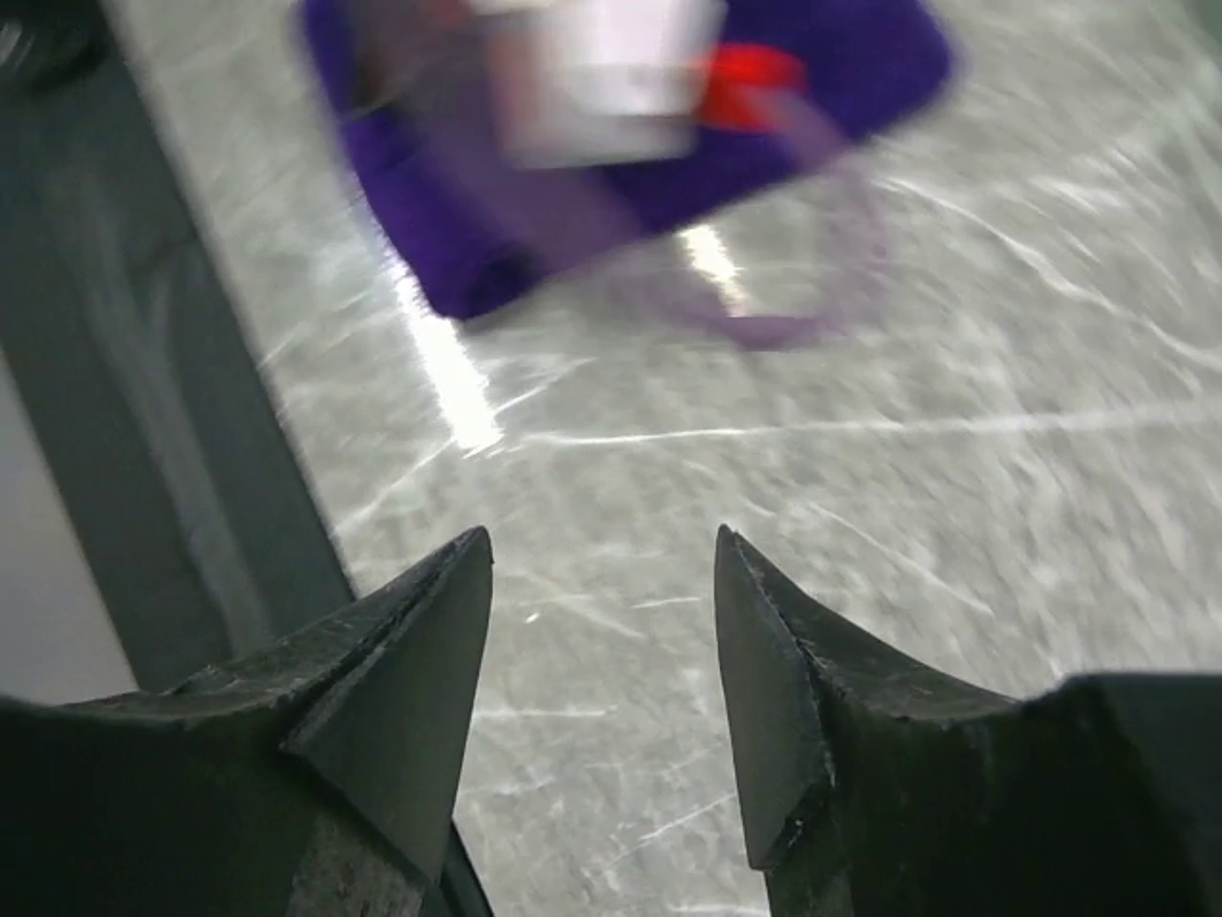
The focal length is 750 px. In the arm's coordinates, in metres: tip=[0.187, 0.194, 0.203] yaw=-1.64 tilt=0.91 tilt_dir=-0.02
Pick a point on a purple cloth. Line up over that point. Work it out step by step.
Purple cloth: at (875, 56)
Spot straight below the gripper: (650, 510)
Error right in the picture ≈ 0.103 m
Error up in the picture ≈ 0.207 m
Picture right, in the arm's axes = (cos(yaw), sin(yaw)) = (cos(-1.64), sin(-1.64)) = (-0.069, -0.998)
Picture up, in the arm's axes = (-sin(yaw), cos(yaw)) = (0.998, -0.069)
Move = error right × picture right + error up × picture up = 0.103 × (-0.069, -0.998) + 0.207 × (0.998, -0.069) = (0.199, -0.117) m
New position = tip + move = (0.187, 0.194) + (0.199, -0.117) = (0.386, 0.077) m
Length of the move = √(0.199² + (-0.117)²) = 0.231 m
Already lined up (within 0.02 m)? 0.231 ≥ 0.02, so no
